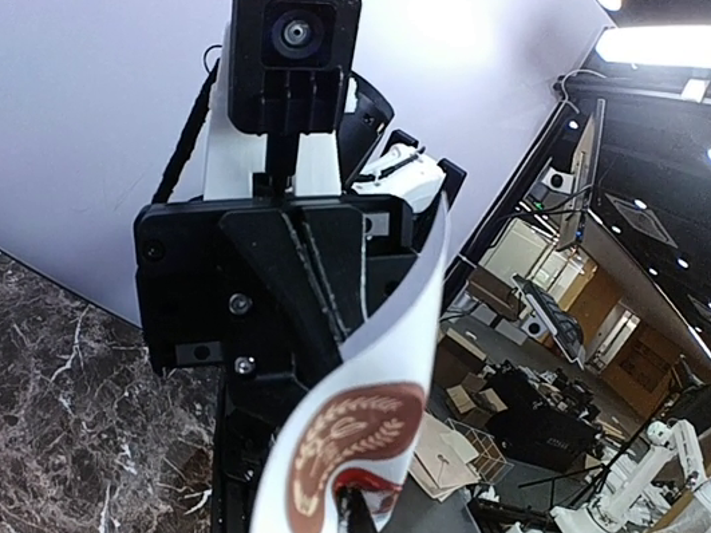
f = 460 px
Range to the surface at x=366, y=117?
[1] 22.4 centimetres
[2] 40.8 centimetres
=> 1
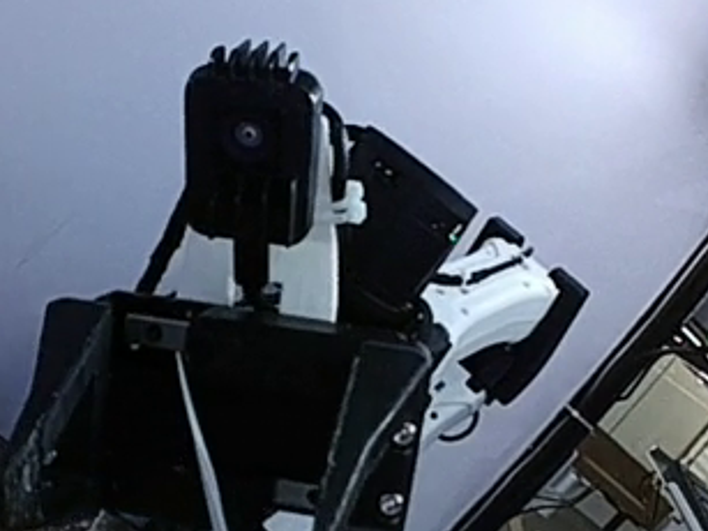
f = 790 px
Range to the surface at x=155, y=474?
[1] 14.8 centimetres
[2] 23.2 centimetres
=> 2
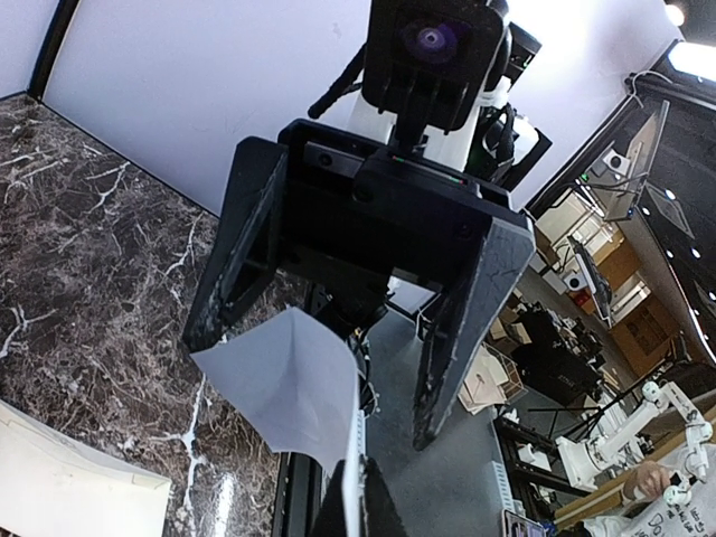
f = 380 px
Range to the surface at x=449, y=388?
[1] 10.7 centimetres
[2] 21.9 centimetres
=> 1
